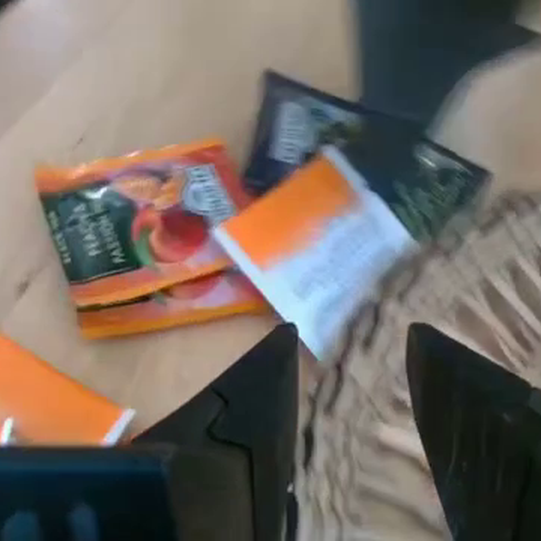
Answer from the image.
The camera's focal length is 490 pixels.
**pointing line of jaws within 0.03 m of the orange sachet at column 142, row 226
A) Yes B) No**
B)

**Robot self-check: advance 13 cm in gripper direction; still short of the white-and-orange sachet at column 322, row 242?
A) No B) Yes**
A)

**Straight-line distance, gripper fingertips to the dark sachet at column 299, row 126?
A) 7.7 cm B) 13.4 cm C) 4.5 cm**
B)

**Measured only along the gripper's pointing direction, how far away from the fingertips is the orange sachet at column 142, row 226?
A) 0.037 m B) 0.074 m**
B)

